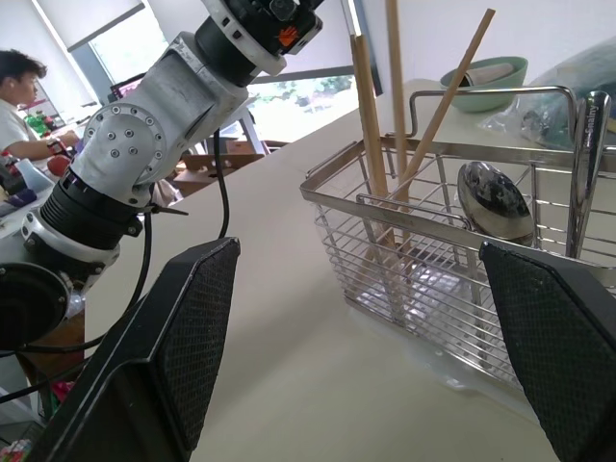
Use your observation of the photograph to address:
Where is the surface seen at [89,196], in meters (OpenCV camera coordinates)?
(-0.139, -0.023, 0.247)

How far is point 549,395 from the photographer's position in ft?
0.234

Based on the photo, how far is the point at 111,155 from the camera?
240 millimetres

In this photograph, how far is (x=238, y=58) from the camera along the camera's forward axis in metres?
0.237

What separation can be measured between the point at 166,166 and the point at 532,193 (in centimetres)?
23.2

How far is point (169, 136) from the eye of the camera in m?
0.247

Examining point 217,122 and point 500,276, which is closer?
point 500,276

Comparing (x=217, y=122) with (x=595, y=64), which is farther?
(x=595, y=64)

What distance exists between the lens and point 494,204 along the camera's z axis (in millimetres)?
173

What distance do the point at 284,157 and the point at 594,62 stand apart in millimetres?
509

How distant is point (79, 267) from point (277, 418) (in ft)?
0.617

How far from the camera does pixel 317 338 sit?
35.7 cm

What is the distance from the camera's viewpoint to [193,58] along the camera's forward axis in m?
0.234

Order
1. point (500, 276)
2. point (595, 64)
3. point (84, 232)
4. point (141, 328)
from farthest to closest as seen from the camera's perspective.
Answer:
point (595, 64)
point (84, 232)
point (500, 276)
point (141, 328)

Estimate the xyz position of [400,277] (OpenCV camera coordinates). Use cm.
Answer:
(7.7, 3.6, 29.8)

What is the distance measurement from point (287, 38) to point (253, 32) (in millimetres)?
22

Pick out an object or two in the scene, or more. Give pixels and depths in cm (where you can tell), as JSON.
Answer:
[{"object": "person", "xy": [22, 96]}, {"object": "metal spoon", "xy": [494, 200], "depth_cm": 17.3}]

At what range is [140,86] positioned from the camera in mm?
243
